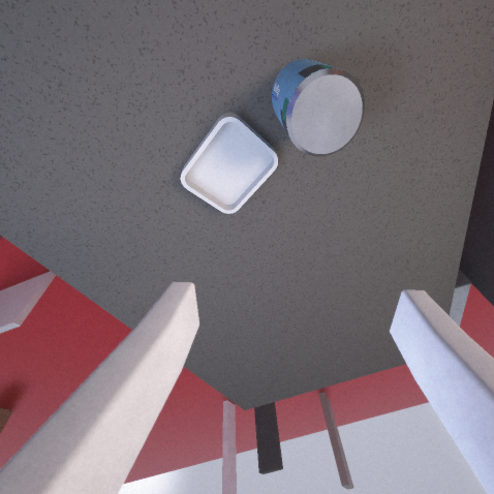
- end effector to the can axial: 17.4 cm
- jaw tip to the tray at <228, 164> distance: 29.5 cm
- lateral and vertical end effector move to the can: Right 2.7 cm; up 8.3 cm
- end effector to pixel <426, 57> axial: 29.8 cm
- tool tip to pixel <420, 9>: 36.6 cm
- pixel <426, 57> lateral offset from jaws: Right 16.9 cm
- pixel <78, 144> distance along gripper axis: 25.2 cm
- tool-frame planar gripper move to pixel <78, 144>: Left 25.6 cm; up 4.5 cm
